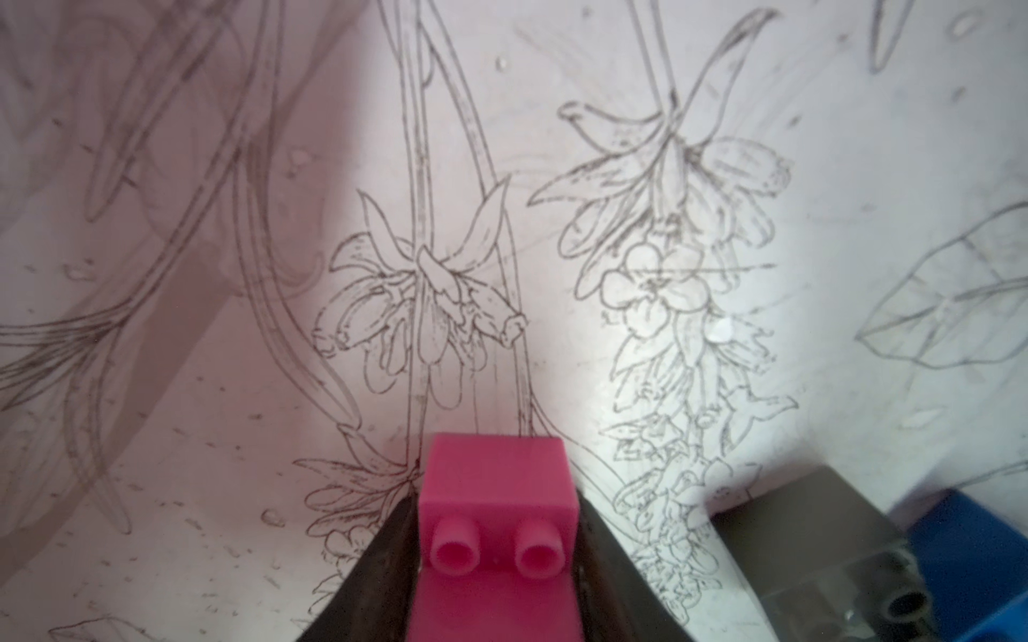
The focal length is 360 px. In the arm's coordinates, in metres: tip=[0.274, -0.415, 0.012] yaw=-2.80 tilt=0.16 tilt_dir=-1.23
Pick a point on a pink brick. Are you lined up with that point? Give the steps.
Pink brick: at (495, 477)
Spot straight below the gripper: (498, 518)
Gap right in the picture: about -0.001 m
Gap up in the picture: about 0.022 m
Picture right, in the arm's axes = (cos(yaw), sin(yaw)) = (cos(-2.80), sin(-2.80)) = (-0.942, -0.335)
Picture up, in the arm's axes = (-sin(yaw), cos(yaw)) = (0.335, -0.942)
Move = gap right * picture right + gap up * picture up = -0.001 * (-0.942, -0.335) + 0.022 * (0.335, -0.942) = (0.008, -0.020) m
New position = tip + move = (0.274, -0.415) + (0.008, -0.020) = (0.282, -0.435) m
Distance to move = sqrt(0.008^2 + (-0.020)^2) = 0.022 m
Lined up (within 0.02 m)? 0.022 >= 0.02, so no
